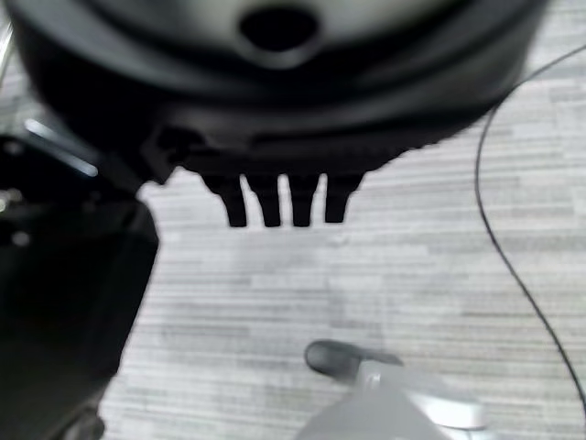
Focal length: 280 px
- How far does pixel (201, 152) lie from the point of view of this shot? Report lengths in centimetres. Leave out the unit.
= 7.1
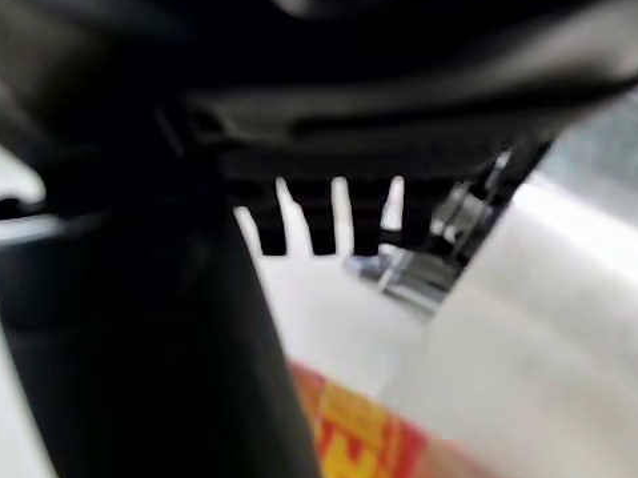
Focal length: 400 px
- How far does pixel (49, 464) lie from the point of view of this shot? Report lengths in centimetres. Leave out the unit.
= 6.5
